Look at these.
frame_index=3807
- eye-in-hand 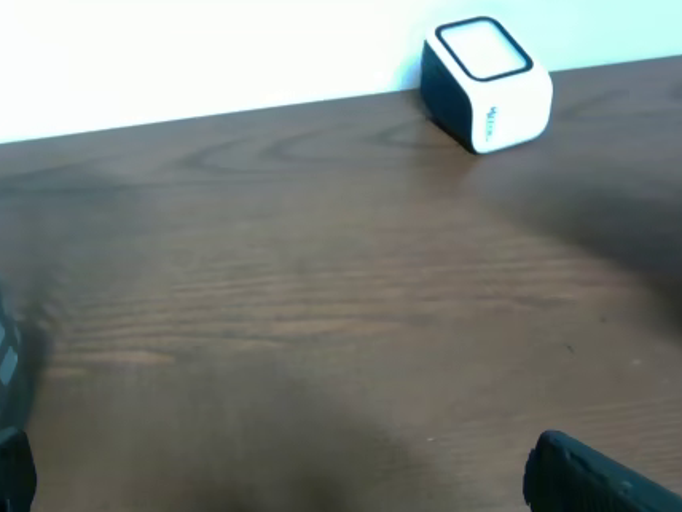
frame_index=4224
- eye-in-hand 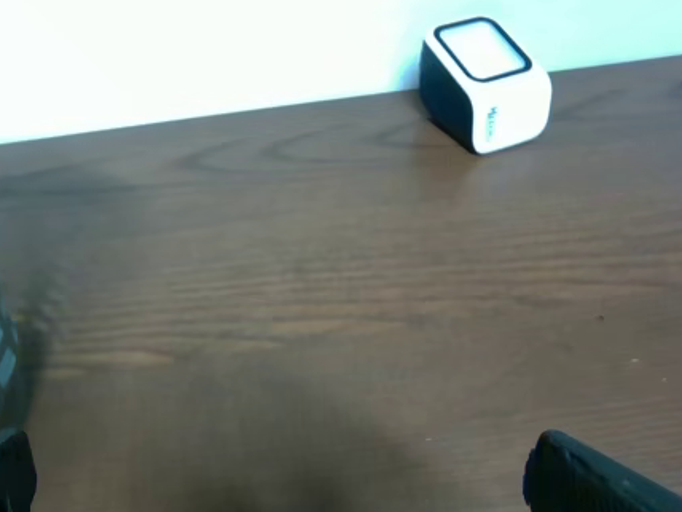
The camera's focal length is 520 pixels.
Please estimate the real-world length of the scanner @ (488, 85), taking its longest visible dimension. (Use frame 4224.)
The object referred to as the scanner @ (488, 85) is roughly 139 millimetres long.

